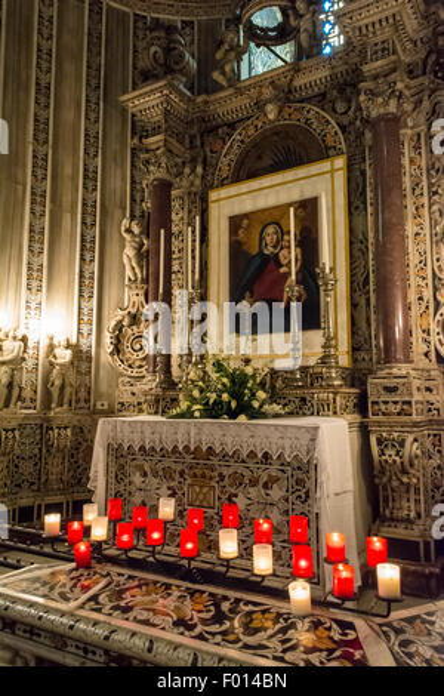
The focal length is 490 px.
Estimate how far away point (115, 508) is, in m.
4.023
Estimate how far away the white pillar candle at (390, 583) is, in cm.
243.3
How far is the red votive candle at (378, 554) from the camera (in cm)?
280.5
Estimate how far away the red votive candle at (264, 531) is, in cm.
335.0
